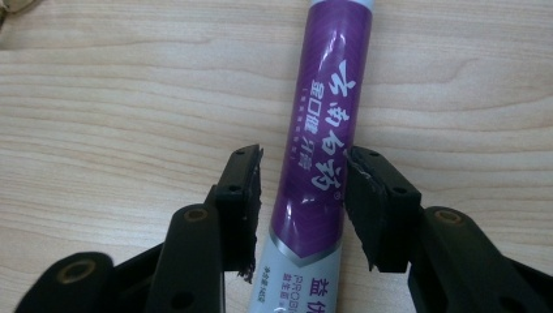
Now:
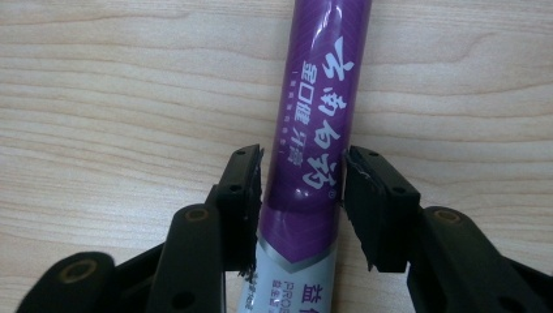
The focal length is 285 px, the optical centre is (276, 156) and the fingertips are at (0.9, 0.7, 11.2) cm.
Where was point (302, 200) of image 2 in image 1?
[311, 200]
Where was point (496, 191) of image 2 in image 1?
[485, 196]
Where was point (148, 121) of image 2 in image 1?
[172, 132]
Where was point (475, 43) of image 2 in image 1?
[461, 67]
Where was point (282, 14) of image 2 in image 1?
[293, 41]
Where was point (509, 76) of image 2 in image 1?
[492, 95]
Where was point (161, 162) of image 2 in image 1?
[182, 169]
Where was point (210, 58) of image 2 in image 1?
[229, 77]
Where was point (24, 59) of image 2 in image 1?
[65, 77]
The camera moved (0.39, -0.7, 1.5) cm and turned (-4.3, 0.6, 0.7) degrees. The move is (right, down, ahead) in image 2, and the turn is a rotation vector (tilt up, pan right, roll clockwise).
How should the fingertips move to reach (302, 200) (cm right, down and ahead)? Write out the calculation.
In image 1: (311, 200)
Lens distortion: small
Corrected for the turn = (311, 200) rotated by (4.3, -0.6, -0.7) degrees = (308, 178)
Parallax in y = 178 − 200 = -22 px
Pixels from centre = 178 − 156 = 22 px
Depth = (focal length × move down − pixels from centre × move ahead) / parallax = (285 × (-0.7) − 22 × 1.5) / (-22) = (-199.5 − 33) / (-22) = -232.5 / (-22) = 10.6 cm
Right of the camera = (x − centre x) × depth / focal length = (302 − 276) × 10.6 / 285 = 1.0 cm
Down from the camera = (y − centre y) × depth / focal length = (200 − 156) × 10.6 / 285 = 1.6 cm
Offset = (right, down, depth) − fingertips = (1.0, 1.6, 10.6) − (0.9, 0.7, 11.2) = (0.1, 0.9, -0.6) cm
Between the fingers? yes
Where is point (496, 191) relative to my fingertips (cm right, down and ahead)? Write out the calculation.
In image 1: (485, 196)
Lens distortion: small
Corrected for the turn = (485, 196) rotated by (4.3, -0.6, -0.7) degrees = (479, 172)
Parallax in y = 172 − 191 = -19 px
Pixels from centre = 172 − 156 = 16 px
Depth = (focal length × move down − pixels from centre × move ahead) / parallax = (285 × (-0.7) − 16 × 1.5) / (-19) = (-199.5 − 24) / (-19) = -223.5 / (-19) = 11.8 cm
Right of the camera = (x − centre x) × depth / focal length = (496 − 276) × 11.8 / 285 = 9.1 cm
Down from the camera = (y − centre y) × depth / focal length = (191 − 156) × 11.8 / 285 = 1.4 cm
Offset = (right, down, depth) − fingertips = (9.1, 1.4, 11.8) − (0.9, 0.7, 11.2) = (8.2, 0.7, 0.6) cm
Between the fingers? no
